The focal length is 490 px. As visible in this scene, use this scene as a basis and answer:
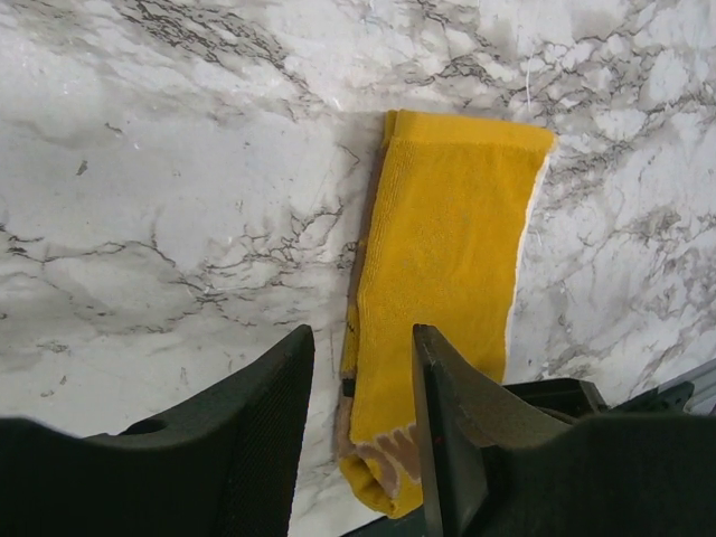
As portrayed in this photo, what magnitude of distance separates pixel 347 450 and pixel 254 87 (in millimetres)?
214

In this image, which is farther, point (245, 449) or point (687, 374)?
point (687, 374)

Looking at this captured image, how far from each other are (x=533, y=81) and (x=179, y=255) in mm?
248

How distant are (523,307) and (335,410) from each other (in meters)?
0.17

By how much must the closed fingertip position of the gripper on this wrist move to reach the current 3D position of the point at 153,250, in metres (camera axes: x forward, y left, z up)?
(0.068, 0.090, 0.028)

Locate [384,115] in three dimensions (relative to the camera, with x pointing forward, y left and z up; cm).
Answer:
(26.2, -1.5, 8.2)

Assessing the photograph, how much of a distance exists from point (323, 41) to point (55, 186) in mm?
132

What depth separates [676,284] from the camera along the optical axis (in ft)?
1.71

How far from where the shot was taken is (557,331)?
0.41 metres

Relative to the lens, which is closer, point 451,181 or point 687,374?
point 451,181

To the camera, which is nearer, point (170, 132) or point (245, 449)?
point (245, 449)

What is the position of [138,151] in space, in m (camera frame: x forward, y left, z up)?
(0.204, 0.090, 0.048)

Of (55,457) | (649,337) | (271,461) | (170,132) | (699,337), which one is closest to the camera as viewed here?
(55,457)

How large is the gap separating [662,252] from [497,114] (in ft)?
0.98

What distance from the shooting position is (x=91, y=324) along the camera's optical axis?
21.1 centimetres

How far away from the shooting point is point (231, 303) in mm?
242

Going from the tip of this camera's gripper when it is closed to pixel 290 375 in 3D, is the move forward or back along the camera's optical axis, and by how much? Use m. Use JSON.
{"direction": "back", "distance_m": 0.039}

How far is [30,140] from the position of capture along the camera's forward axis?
184 millimetres

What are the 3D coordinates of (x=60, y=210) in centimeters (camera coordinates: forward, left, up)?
(19.5, 11.5, 2.2)

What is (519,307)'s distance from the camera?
1.218 ft

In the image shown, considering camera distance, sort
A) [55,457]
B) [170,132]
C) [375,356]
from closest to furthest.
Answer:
[55,457], [170,132], [375,356]

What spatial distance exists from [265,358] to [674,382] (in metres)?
0.65

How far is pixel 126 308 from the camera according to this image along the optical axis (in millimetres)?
217

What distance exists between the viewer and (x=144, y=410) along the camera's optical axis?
0.763ft

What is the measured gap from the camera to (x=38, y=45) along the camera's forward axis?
0.585 ft

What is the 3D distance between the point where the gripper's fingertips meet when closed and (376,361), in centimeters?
13.7

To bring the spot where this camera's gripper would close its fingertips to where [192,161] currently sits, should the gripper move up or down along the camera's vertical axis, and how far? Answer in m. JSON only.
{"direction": "up", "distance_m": 0.067}
